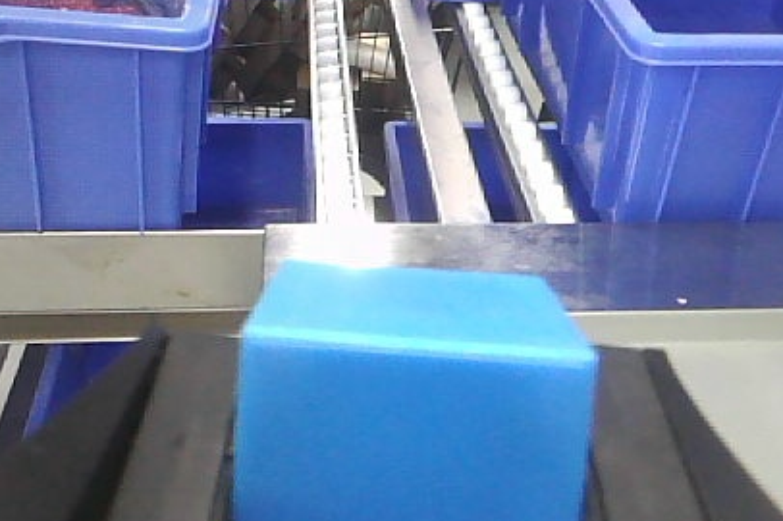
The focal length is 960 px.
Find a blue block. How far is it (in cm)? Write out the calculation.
Position in the image: (415, 413)
Edge pixels: (237, 460), (583, 481)
Apparent size = sqrt((583 - 237)^2 + (481 - 460)^2) = 347 px
Actual size: about 3.4 cm
Distance from the camera = focal length * actual size / apparent size = 960 * 3.4 / 347 = 9.4 cm
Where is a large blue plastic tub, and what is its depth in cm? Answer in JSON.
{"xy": [751, 47], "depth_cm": 60.8}
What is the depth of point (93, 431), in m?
0.09
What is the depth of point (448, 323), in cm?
9.5
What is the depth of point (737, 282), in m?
0.60
